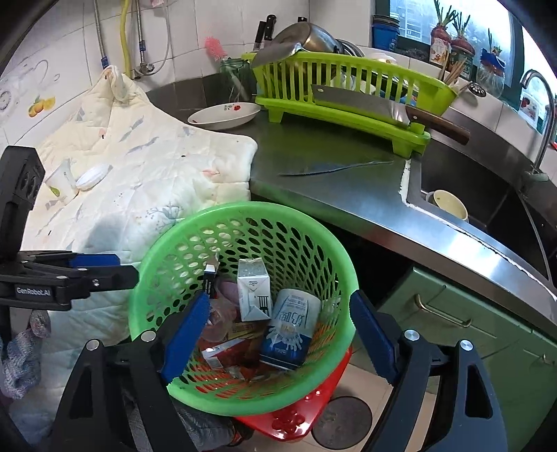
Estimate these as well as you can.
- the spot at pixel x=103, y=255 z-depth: 170 mm
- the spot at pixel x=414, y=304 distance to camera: 285 mm
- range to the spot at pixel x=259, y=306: 273 mm
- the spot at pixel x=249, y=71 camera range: 544 mm
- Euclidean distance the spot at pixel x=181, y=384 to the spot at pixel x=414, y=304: 342 mm
